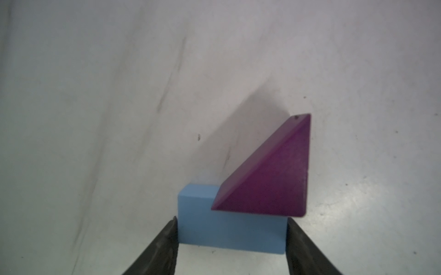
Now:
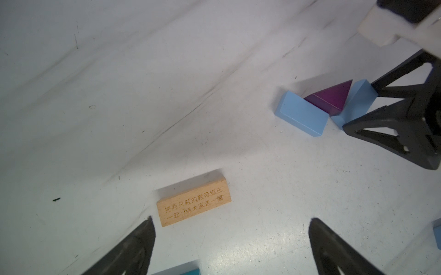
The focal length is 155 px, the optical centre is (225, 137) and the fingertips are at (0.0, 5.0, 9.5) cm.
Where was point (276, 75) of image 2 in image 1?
[162, 152]
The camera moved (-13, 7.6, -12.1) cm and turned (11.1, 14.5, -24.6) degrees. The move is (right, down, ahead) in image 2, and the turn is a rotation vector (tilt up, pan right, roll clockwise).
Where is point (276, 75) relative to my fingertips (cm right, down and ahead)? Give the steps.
In image 1: (162, 152)
Lens distortion: small
Without the rotation = (162, 152) rotated by (-11.1, -14.5, 24.6) degrees = (101, 145)
Shift in x = 101 - 276 = -175 px
Pixels from centre = 101 - 225 = -124 px
Depth = (focal length * move right - pixels from centre * move ahead) / shift = (155 * (-13) - (-124) * (-12.1)) / (-175) = (-2015 - 1500.4) / (-175) = -3515.4 / (-175) = 20.1 cm
Right of the camera: about 6.7 cm
Down from the camera: about -7.6 cm
Offset = (right, down, depth) - fingertips = (6.7, -7.6, 20.1) - (0.0, 5.0, 9.5) = (6.7, -12.6, 10.6) cm
Between the fingers? no
